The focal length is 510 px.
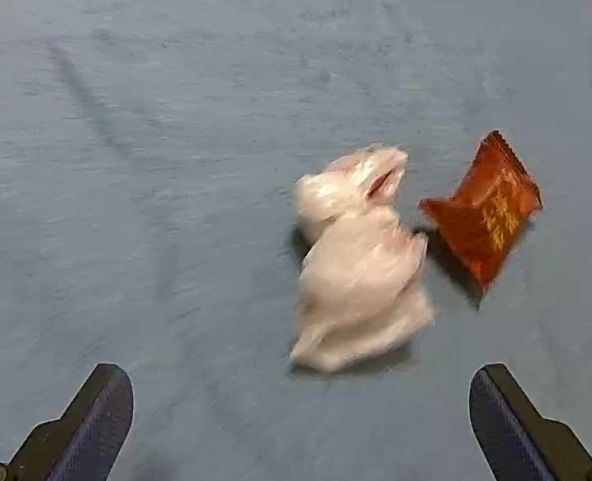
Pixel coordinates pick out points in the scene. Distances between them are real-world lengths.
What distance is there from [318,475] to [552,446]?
0.363 ft

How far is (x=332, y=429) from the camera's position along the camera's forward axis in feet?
0.593

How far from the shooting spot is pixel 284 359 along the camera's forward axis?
0.191 meters

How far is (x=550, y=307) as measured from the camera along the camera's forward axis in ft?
0.774

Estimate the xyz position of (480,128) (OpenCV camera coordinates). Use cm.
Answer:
(11.4, -6.9, 29.3)

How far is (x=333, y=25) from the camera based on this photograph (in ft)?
1.018

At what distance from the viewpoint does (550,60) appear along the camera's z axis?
1.211 feet

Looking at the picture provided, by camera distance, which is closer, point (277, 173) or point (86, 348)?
point (86, 348)

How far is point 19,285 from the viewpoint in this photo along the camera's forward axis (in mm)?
178

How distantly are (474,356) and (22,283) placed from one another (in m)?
0.192

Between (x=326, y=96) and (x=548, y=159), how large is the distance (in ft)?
0.497

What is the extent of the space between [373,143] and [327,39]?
0.285 ft

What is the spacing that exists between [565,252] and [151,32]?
0.881 ft

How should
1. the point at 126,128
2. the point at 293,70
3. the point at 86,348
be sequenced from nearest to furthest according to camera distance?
1. the point at 86,348
2. the point at 126,128
3. the point at 293,70

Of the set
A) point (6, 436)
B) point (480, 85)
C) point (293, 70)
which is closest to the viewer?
point (6, 436)

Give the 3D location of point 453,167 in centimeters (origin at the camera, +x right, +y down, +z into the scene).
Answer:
(8.7, -4.0, 26.8)

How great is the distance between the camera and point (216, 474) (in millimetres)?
162

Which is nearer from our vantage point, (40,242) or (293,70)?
(40,242)

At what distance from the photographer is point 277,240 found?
218 millimetres

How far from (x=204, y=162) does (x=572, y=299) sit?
7.98 inches

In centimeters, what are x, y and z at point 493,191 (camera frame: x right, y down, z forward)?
(9.2, -2.3, 22.3)

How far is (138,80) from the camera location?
0.246 metres

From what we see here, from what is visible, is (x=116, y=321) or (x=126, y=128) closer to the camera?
(x=116, y=321)
